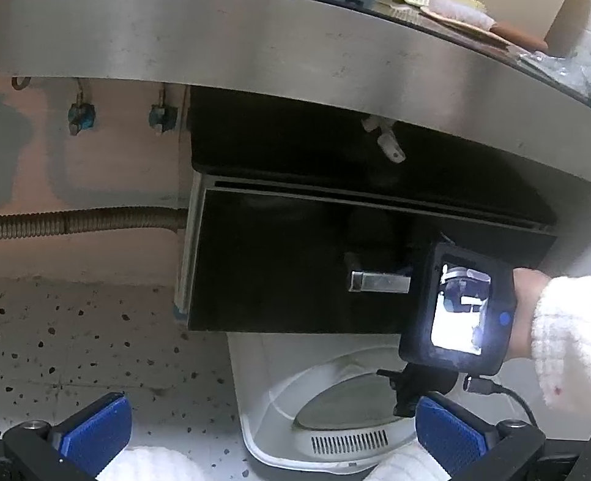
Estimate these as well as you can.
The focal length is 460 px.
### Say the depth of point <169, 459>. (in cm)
Roughly 28 cm.

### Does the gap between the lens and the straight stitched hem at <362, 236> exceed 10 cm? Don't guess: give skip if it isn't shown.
skip

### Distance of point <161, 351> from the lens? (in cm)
Roughly 96 cm.

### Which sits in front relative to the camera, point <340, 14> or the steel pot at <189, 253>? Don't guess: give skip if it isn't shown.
skip

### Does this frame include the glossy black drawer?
Yep.

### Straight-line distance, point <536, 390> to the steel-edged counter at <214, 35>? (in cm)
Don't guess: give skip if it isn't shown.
Roughly 61 cm.

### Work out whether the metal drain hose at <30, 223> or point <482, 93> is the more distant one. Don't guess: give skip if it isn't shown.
The metal drain hose at <30, 223>.

